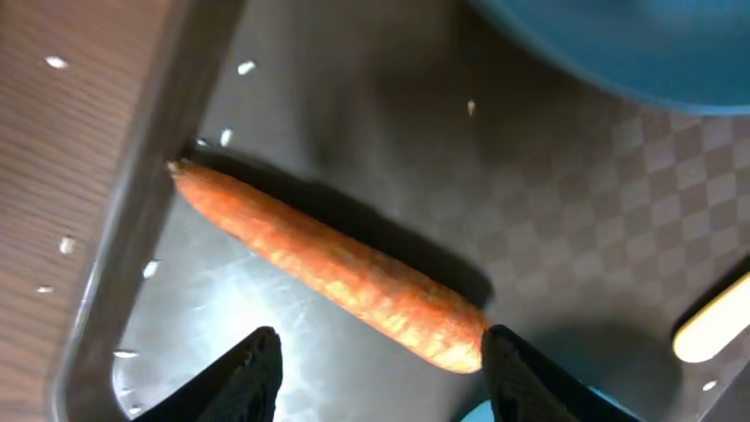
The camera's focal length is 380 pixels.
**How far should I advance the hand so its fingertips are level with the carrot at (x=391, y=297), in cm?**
3.5 cm

